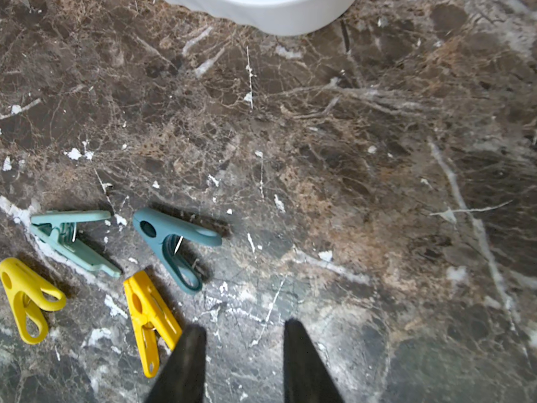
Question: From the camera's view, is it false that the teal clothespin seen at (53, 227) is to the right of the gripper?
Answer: yes

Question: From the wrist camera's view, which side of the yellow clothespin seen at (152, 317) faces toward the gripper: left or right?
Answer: right

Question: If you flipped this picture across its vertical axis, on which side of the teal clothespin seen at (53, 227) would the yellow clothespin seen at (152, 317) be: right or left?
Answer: left

